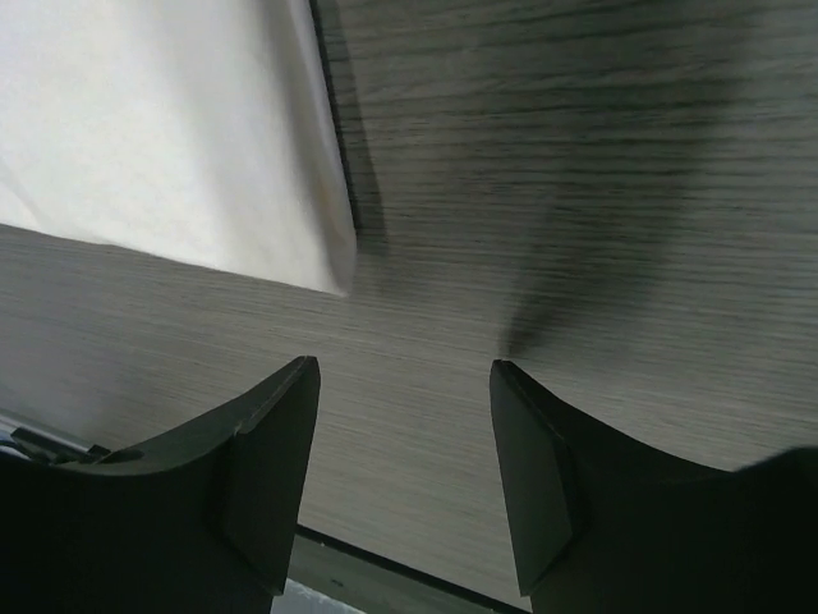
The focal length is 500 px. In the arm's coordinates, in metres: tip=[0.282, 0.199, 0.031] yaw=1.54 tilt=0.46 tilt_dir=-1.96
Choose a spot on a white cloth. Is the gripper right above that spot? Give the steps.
White cloth: pixel (166, 124)
Spot straight below the gripper: (423, 332)
Error right in the image ≈ -0.061 m
Error up in the image ≈ 0.065 m
Image right, in the arm's axes = (cos(yaw), sin(yaw)) = (cos(1.54), sin(1.54)) = (0.031, 1.000)
Image up, in the arm's axes = (-sin(yaw), cos(yaw)) = (-1.000, 0.031)
Move = error right · image right + error up · image up = -0.061 · (0.031, 1.000) + 0.065 · (-1.000, 0.031) = (-0.067, -0.059) m
Target = tip + move = (0.282, 0.199) + (-0.067, -0.059) = (0.215, 0.140) m
Length of the move = √((-0.067)² + (-0.059)²) = 0.089 m
Lined up (within 0.02 m)? 0.089 ≥ 0.02, so no
